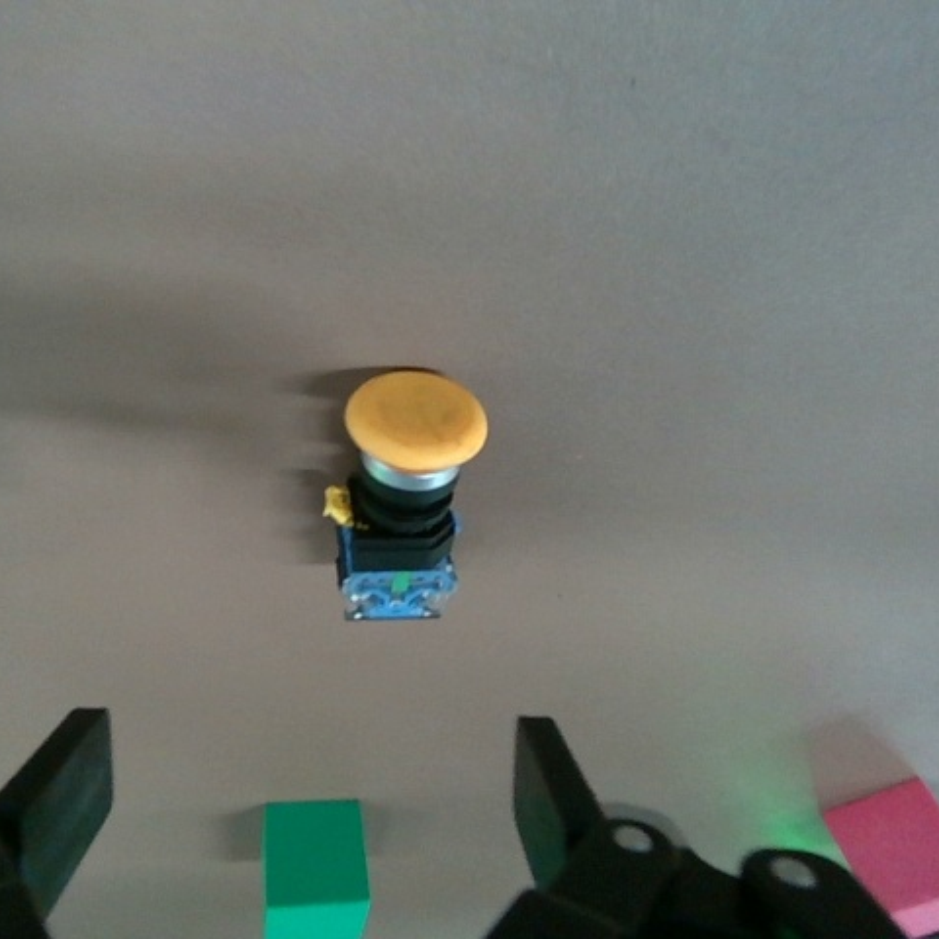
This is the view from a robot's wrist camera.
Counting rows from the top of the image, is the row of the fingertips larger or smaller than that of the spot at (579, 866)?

smaller

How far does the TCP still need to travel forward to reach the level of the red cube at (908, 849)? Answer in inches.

9.7

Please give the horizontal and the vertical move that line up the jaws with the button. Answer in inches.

right by 0.9 and up by 2.1

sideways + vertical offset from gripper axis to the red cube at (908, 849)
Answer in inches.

right by 12.5 and down by 6.7

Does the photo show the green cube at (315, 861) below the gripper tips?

yes

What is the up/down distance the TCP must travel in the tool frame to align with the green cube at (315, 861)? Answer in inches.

down by 5.4

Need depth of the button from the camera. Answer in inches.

8.3

